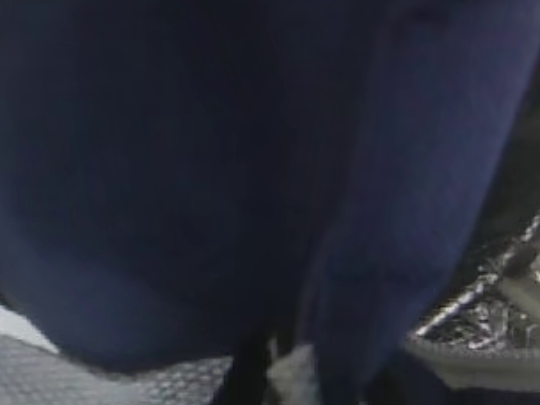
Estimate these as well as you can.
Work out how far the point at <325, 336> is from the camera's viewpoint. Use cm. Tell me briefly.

The point at <325, 336> is at a depth of 9.5 cm.

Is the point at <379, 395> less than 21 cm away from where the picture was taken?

Yes.

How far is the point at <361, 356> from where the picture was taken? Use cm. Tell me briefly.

In camera coordinates, the point at <361, 356> has a depth of 9.5 cm.

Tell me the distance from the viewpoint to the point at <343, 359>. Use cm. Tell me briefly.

The point at <343, 359> sits 9.5 cm from the camera.

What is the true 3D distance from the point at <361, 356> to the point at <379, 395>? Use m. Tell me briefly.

The point at <379, 395> lies at a distance from the point at <361, 356> of about 0.009 m.

